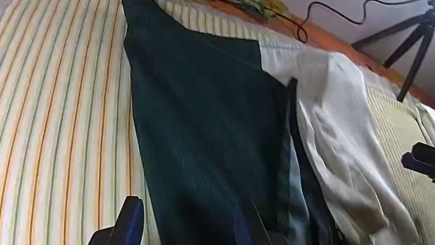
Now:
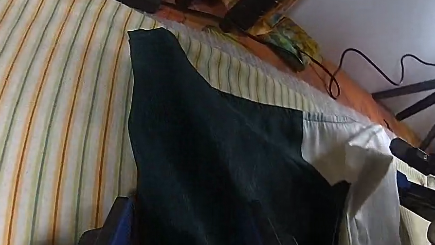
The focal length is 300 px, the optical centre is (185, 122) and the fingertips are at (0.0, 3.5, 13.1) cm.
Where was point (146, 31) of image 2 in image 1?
out of view
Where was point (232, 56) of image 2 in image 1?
[199, 10]
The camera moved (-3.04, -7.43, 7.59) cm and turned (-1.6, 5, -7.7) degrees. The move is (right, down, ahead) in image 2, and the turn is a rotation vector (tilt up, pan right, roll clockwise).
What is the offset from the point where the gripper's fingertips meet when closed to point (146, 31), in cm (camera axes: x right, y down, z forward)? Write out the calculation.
Same point in image 1: out of view, so can't triangulate
Estimated depth ≈ 16.9 cm
Right of the camera ≈ -2.3 cm
Down from the camera ≈ -5.4 cm
From the fingertips = (right, down, depth) - fingertips = (-2.3, -5.4, 16.9) - (0.0, 3.5, 13.1) = (-2.3, -8.9, 3.8) cm
Between the fingers? no
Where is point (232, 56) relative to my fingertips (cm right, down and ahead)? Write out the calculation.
Same point in image 1: (199, 10)
Lens distortion: too large to triangulate
Estimated depth ≈ 21.9 cm
Right of the camera ≈ 3.5 cm
Down from the camera ≈ -5.0 cm
From the fingertips = (right, down, depth) - fingertips = (3.5, -5.0, 21.9) - (0.0, 3.5, 13.1) = (3.5, -8.5, 8.8) cm
Between the fingers? no
